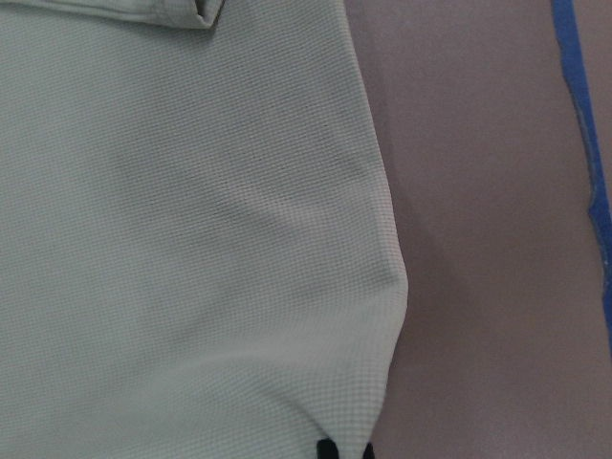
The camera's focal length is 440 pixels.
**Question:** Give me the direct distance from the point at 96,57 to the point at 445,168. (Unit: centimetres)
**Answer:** 19.0 centimetres

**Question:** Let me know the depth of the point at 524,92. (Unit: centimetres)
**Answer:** 21.0 centimetres

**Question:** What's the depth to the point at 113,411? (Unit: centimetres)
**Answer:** 22.3 centimetres

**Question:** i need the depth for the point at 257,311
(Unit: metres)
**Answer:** 0.221 metres

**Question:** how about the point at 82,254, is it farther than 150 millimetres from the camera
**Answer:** yes

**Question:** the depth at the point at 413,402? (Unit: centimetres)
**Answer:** 21.5 centimetres

